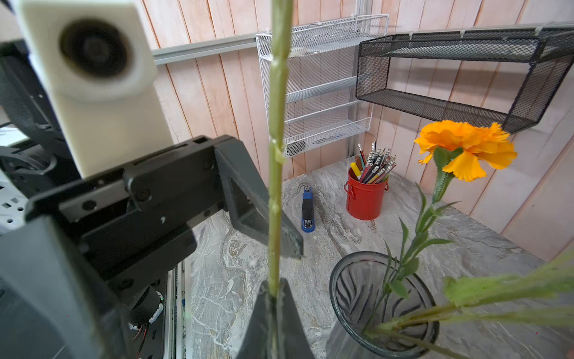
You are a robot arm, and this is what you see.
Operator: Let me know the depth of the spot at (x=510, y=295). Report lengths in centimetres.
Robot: 14.6
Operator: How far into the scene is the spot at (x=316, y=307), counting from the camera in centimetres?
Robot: 39.8
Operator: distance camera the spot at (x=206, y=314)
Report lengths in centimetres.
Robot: 41.9
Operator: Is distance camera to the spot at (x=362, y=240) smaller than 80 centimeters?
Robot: yes
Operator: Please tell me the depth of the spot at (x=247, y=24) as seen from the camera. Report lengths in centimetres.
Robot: 54.2
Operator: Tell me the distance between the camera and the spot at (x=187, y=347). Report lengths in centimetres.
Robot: 37.8
